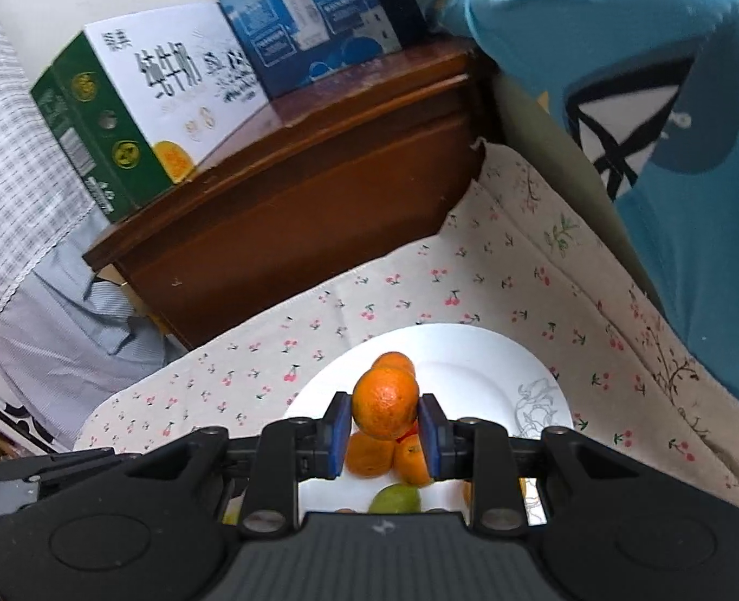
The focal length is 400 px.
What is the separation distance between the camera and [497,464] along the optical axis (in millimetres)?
75

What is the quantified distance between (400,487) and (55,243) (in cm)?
68.5

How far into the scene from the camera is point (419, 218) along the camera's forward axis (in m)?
0.404

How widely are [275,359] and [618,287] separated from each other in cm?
29.4

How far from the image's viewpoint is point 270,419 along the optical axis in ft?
1.047

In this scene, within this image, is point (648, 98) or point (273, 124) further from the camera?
point (273, 124)

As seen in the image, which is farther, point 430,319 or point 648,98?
point 430,319

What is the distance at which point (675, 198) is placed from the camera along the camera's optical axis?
0.115 meters

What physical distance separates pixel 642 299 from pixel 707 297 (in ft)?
0.170

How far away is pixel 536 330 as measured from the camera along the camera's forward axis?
27.2 centimetres

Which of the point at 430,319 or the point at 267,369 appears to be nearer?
the point at 430,319

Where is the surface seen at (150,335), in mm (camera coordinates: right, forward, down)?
(-417, 686, 65)

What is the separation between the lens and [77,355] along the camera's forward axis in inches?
22.65

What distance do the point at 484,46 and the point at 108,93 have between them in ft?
1.107

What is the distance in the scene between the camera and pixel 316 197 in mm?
385

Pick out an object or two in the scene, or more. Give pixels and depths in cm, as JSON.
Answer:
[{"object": "orange", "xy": [386, 403], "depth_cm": 14.0}, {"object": "green fruit", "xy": [395, 498], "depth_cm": 20.1}, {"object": "plate", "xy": [474, 376], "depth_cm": 26.3}]

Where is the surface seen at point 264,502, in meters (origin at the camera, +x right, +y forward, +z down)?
(-0.019, 0.062, 0.035)

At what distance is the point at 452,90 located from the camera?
1.043 ft
